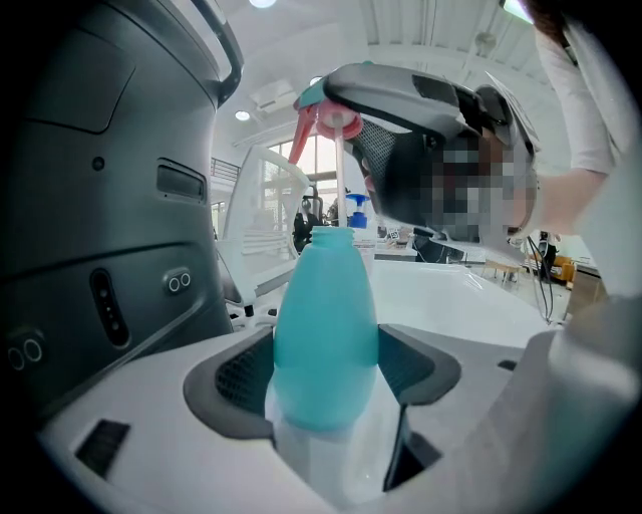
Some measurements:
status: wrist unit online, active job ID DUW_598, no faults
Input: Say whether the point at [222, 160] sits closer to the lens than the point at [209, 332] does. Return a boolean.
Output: False
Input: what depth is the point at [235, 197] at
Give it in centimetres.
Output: 42.6
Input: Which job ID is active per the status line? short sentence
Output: The active job ID is DUW_598.
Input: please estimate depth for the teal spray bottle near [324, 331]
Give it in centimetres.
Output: 8.3
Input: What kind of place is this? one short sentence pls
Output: It's a bright indoor room with a white ceiling, ceiling lights and large windows.
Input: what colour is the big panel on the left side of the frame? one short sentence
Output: The big panel on the left is dark grey.
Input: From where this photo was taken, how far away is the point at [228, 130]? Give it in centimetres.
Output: 398.7
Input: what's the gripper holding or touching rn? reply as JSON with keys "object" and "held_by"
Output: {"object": "pink spray nozzle with its dip tube", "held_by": "dark gripper at the top of the view"}
